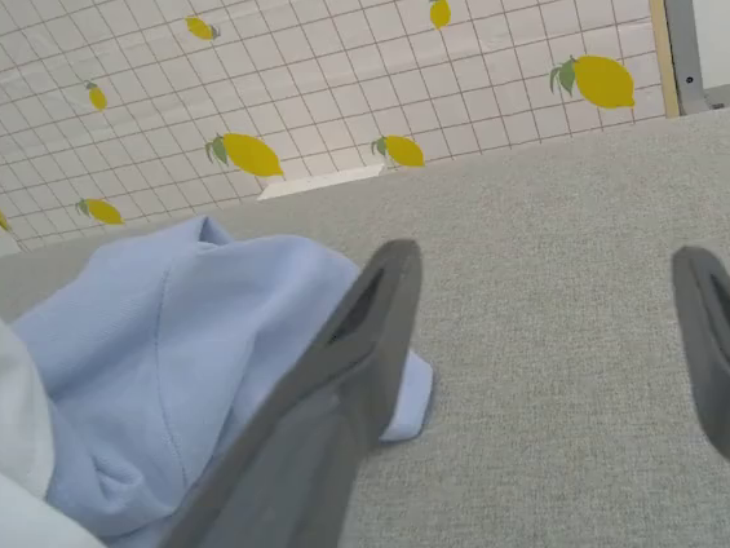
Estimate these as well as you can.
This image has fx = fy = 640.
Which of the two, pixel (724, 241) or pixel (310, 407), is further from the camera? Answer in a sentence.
Given pixel (724, 241) and pixel (310, 407), the farther one from the lens is pixel (724, 241).
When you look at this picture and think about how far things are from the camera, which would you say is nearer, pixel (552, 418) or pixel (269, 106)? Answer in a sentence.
Of pixel (552, 418) and pixel (269, 106), the shallower in depth is pixel (552, 418).
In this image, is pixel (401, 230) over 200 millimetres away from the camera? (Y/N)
Y
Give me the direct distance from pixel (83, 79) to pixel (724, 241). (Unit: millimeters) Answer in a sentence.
In the real scene, pixel (83, 79) and pixel (724, 241) are separated by 1088 millimetres, point to point.
